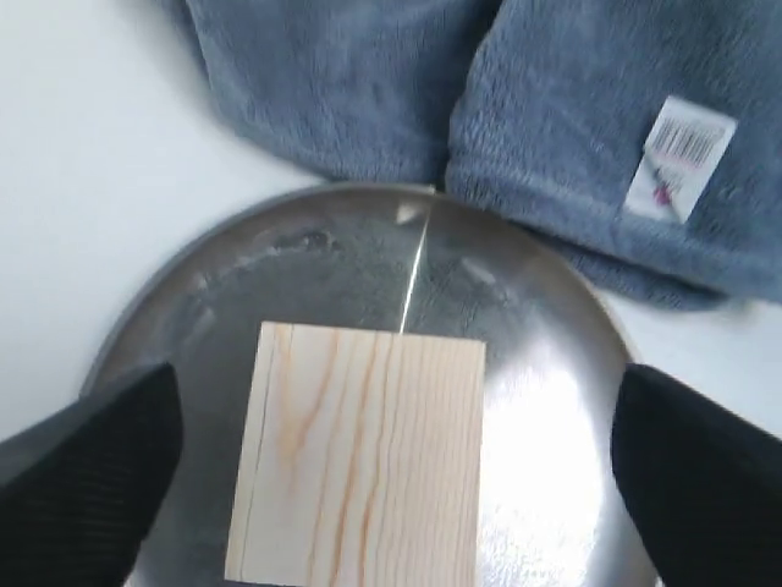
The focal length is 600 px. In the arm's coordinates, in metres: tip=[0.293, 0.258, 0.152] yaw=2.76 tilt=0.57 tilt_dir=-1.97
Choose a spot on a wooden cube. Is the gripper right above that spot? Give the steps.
Wooden cube: pixel (361, 453)
Going straight down, the gripper lands at: (386, 424)
Error right in the image ≈ -0.008 m
Error up in the image ≈ -0.009 m
Image right, in the arm's axes = (cos(yaw), sin(yaw)) = (cos(2.76), sin(2.76)) = (-0.928, 0.372)
Image up, in the arm's axes = (-sin(yaw), cos(yaw)) = (-0.372, -0.928)
Move = error right × image right + error up × image up = -0.008 × (-0.928, 0.372) + (-0.009) × (-0.372, -0.928) = (0.011, 0.005) m
Goal = tip + move = (0.293, 0.258) + (0.011, 0.005) = (0.304, 0.263) m
Length of the move = √(0.011² + 0.005²) = 0.012 m
Lined up (within 0.02 m)? 0.012 < 0.02, so yes
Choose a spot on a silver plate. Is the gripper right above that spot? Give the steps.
Silver plate: pixel (293, 263)
Going straight down, the gripper lands at: (386, 424)
Error right in the image ≈ -0.044 m
Error up in the image ≈ 0.072 m
Image right, in the arm's axes = (cos(yaw), sin(yaw)) = (cos(2.76), sin(2.76)) = (-0.928, 0.372)
Image up, in the arm's axes = (-sin(yaw), cos(yaw)) = (-0.372, -0.928)
Move = error right × image right + error up × image up = -0.044 × (-0.928, 0.372) + 0.072 × (-0.372, -0.928) = (0.014, -0.083) m
Goal = tip + move = (0.293, 0.258) + (0.014, -0.083) = (0.307, 0.175) m
Length of the move = √(0.014² + (-0.083)²) = 0.084 m
Lined up (within 0.02 m)? 0.084 ≥ 0.02, so no
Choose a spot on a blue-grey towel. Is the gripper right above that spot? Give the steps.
Blue-grey towel: pixel (550, 147)
Going straight down, the gripper lands at: (386, 424)
Error right in the image ≈ 0.069 m
Error up in the image ≈ 0.114 m
Image right, in the arm's axes = (cos(yaw), sin(yaw)) = (cos(2.76), sin(2.76)) = (-0.928, 0.372)
Image up, in the arm's axes = (-sin(yaw), cos(yaw)) = (-0.372, -0.928)
Move = error right × image right + error up × image up = 0.069 × (-0.928, 0.372) + 0.114 × (-0.372, -0.928) = (-0.106, -0.080) m
Goal = tip + move = (0.293, 0.258) + (-0.106, -0.080) = (0.187, 0.178) m
Length of the move = √((-0.106)² + (-0.080)²) = 0.133 m
Lined up (within 0.02 m)? 0.133 ≥ 0.02, so no
